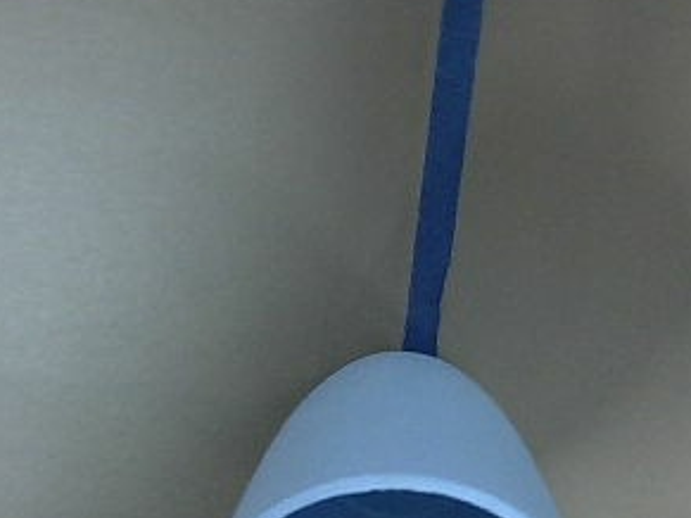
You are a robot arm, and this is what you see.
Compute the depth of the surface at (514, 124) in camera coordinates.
272 millimetres.
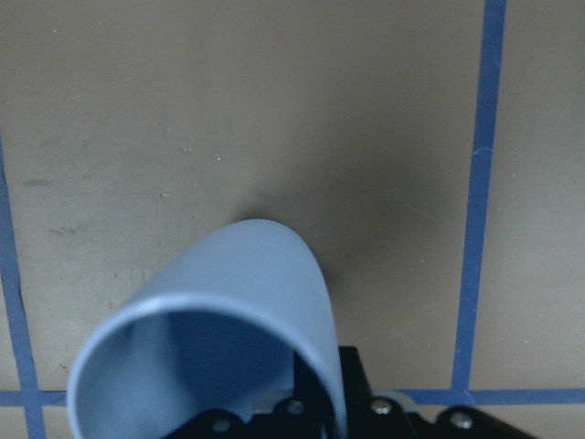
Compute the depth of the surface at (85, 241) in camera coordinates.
212 millimetres.
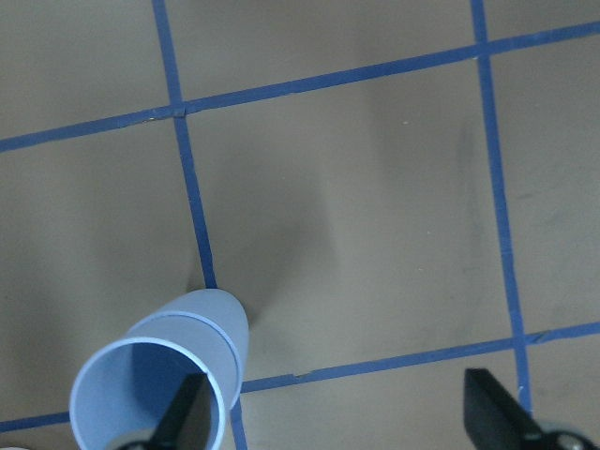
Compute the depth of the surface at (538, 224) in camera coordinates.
348 millimetres.
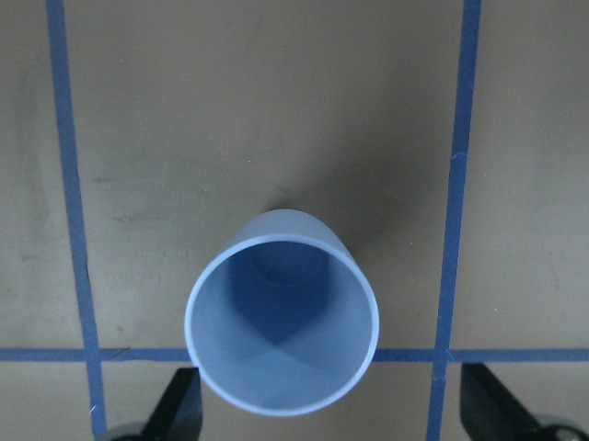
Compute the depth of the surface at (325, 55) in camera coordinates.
244 millimetres.
